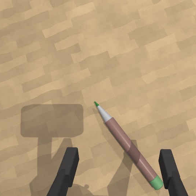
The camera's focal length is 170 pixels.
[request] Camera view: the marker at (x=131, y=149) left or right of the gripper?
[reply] Right.
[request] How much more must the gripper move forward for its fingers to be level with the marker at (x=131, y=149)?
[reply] 44 mm.
